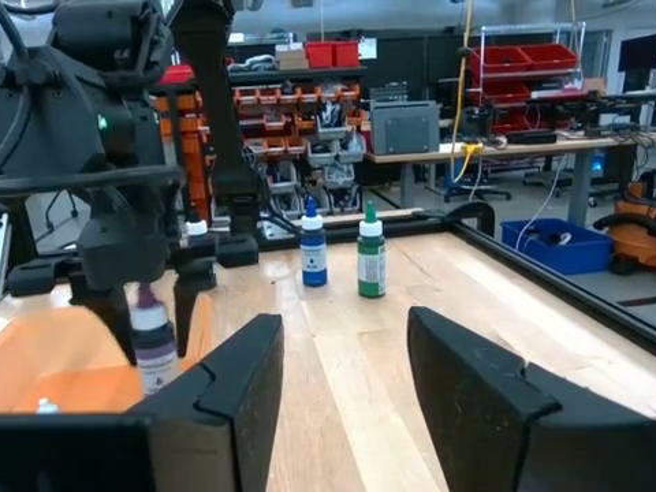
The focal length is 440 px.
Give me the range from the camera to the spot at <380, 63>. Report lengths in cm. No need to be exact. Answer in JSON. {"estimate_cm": 358}
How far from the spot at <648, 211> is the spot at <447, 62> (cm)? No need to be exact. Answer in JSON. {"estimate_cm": 198}
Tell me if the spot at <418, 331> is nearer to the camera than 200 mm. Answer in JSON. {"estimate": true}
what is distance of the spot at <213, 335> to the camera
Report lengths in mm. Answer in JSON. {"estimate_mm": 480}
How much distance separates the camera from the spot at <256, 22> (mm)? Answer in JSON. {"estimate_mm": 3810}
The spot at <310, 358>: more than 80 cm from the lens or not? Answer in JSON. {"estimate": false}
